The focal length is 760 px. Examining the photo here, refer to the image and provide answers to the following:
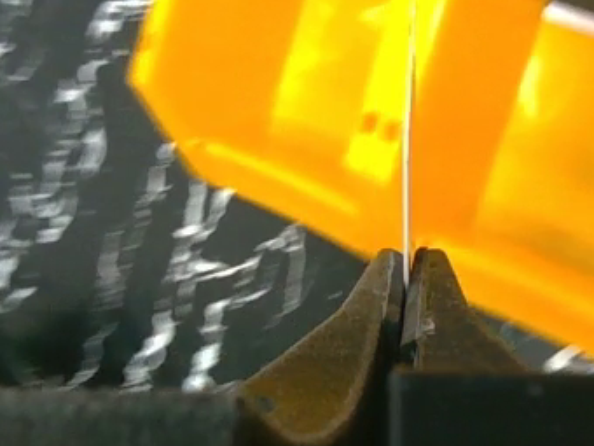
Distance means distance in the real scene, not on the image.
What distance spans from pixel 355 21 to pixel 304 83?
0.04 meters

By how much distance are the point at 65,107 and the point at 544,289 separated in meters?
0.33

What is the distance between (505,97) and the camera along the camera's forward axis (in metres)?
0.29

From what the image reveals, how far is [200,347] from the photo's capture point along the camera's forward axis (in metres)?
0.41

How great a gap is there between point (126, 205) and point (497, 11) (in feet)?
0.84

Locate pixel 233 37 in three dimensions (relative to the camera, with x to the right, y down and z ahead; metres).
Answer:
(-0.027, -0.082, 0.343)

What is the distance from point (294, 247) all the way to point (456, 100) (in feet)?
0.44

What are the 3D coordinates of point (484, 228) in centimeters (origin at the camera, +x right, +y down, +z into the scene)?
(7.8, 0.2, 30.6)

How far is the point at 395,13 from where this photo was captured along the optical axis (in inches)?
9.71

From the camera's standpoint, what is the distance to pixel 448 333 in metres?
0.10

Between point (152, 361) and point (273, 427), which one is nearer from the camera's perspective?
point (273, 427)

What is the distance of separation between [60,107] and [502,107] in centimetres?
28.9

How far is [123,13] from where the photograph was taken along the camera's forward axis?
44.9cm

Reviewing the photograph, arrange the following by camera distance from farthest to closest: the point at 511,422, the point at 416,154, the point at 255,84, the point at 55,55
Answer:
the point at 55,55, the point at 255,84, the point at 416,154, the point at 511,422

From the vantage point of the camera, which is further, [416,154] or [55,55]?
[55,55]

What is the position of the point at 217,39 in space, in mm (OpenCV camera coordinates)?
(-33, -80, 336)

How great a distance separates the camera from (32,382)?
19.64 inches

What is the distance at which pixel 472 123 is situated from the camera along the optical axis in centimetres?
28.0

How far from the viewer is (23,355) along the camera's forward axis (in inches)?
19.87

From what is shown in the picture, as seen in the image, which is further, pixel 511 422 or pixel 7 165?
pixel 7 165

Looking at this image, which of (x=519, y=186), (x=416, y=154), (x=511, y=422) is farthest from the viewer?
(x=519, y=186)

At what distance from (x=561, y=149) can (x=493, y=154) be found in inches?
1.13

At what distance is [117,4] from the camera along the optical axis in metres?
0.45
